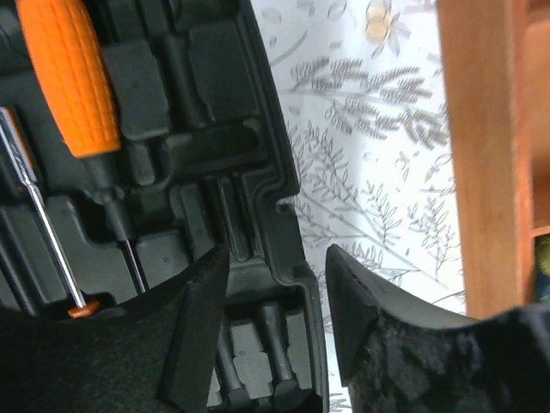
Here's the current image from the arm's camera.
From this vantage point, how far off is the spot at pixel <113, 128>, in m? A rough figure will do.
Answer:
0.15 meters.
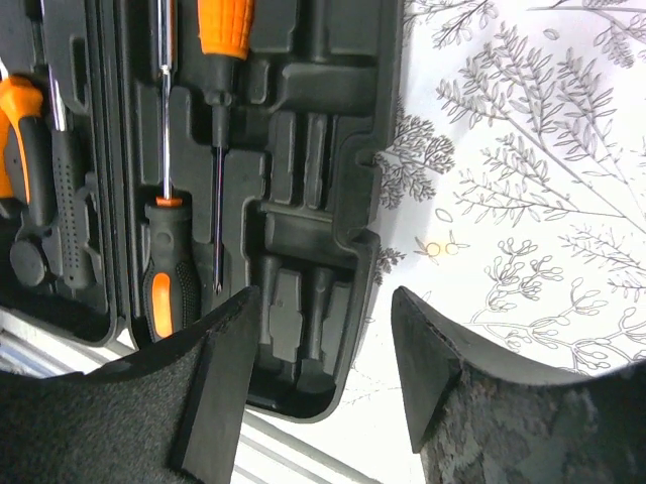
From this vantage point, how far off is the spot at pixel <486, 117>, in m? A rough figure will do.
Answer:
0.17 meters.
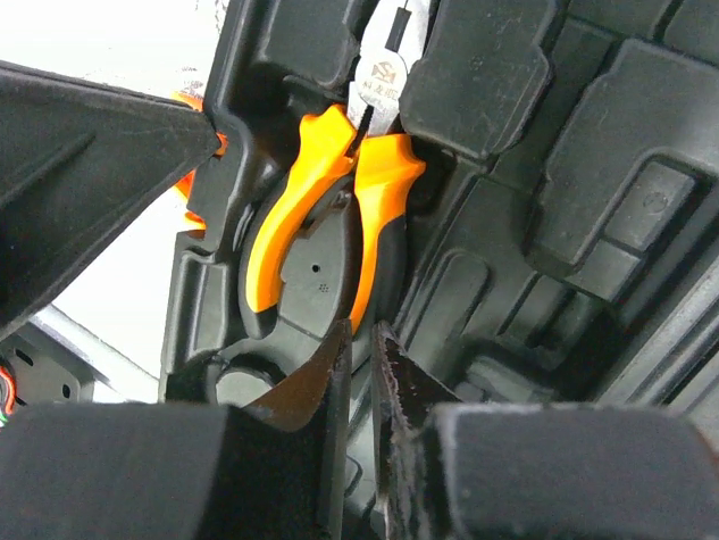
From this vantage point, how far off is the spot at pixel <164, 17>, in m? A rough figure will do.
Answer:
0.17 meters.
